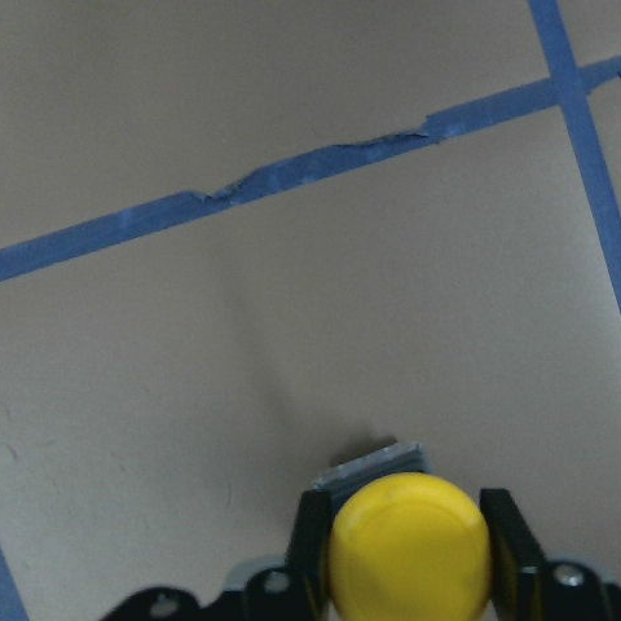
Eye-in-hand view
Q: I want to know how far the yellow cap at pixel [410, 537] is from the camera. Answer in millimetres.
A: 137 millimetres
